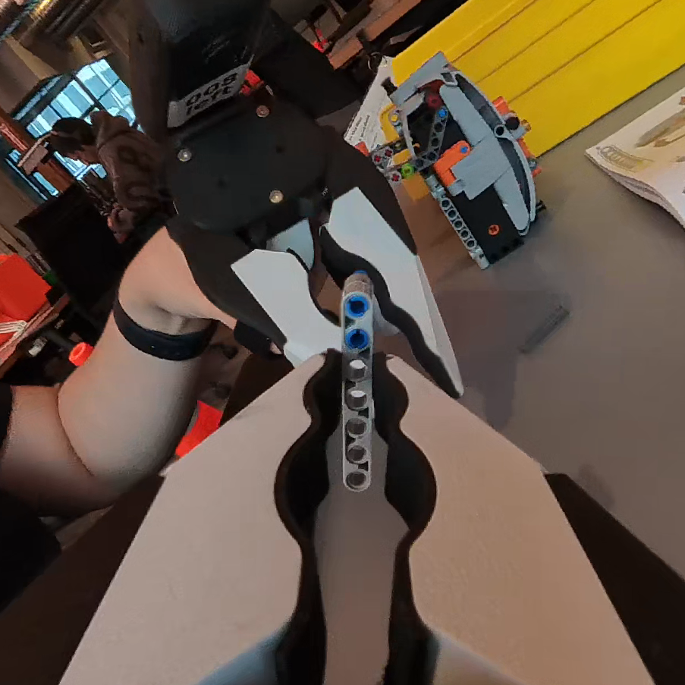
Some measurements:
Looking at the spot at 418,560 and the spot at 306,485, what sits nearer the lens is the spot at 418,560.
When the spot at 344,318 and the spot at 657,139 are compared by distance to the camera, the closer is the spot at 344,318.
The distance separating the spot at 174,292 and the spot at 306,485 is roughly 25.0 centimetres.
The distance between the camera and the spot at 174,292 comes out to 33.1 centimetres.
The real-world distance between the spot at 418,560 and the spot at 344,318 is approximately 7.6 centimetres.
